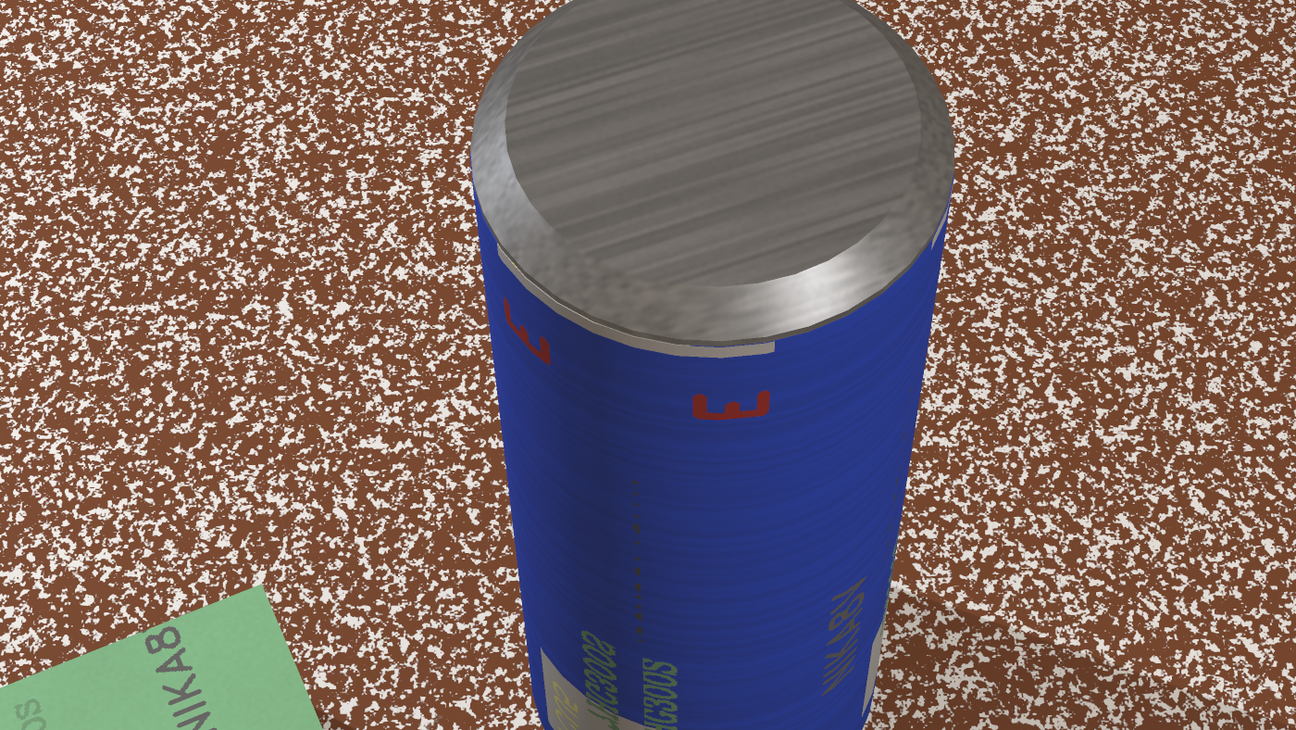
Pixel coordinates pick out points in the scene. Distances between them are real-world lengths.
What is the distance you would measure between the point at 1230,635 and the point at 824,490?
4.78 inches

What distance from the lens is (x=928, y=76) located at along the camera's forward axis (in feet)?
0.845

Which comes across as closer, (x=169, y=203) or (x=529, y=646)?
(x=529, y=646)

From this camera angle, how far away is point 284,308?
0.402 metres

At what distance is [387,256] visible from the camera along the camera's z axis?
40.8 centimetres

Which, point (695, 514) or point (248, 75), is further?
point (248, 75)

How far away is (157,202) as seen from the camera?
0.415m

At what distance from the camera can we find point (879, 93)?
0.827 feet

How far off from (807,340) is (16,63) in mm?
242

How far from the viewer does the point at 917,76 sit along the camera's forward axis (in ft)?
0.837

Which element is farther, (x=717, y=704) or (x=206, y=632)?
(x=206, y=632)

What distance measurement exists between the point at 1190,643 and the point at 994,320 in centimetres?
6.7

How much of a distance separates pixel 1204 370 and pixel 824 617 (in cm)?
12.3

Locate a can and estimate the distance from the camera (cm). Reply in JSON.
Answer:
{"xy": [709, 349], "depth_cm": 24.0}

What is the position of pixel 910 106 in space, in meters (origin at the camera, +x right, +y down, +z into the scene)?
(0.028, -0.028, 0.251)

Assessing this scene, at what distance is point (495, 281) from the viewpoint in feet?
0.839

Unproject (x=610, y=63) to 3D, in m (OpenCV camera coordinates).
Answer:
(-0.004, -0.033, 0.255)

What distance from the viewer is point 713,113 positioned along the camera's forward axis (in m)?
0.251
